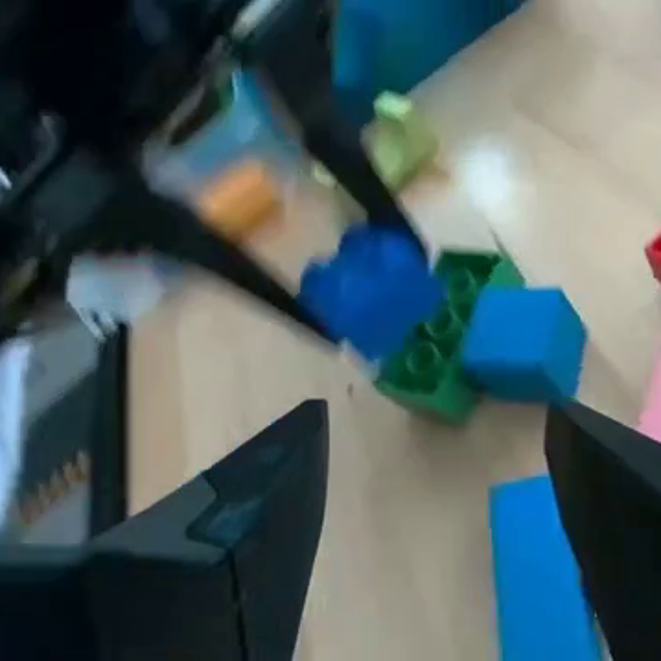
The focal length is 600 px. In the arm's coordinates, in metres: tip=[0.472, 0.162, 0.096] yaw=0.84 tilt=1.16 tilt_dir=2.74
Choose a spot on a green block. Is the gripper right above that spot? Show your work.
Green block: pixel (440, 345)
Where the gripper would land: (620, 563)
Gap right in the image ~ -0.037 m
Gap up in the image ~ 0.078 m
Image right, in the arm's axes = (cos(yaw), sin(yaw)) = (cos(0.84), sin(0.84)) = (0.667, 0.745)
Image up, in the arm's axes = (-sin(yaw), cos(yaw)) = (-0.745, 0.667)
Move = gap right * image right + gap up * image up = -0.037 * (0.667, 0.745) + 0.078 * (-0.745, 0.667) = (-0.083, 0.024) m
Goal = tip + move = (0.472, 0.162) + (-0.083, 0.024) = (0.389, 0.186) m
Distance to move = sqrt((-0.083)**2 + 0.024**2) = 0.086 m
Lined up (within 0.02 m)? 0.086 >= 0.02, so no
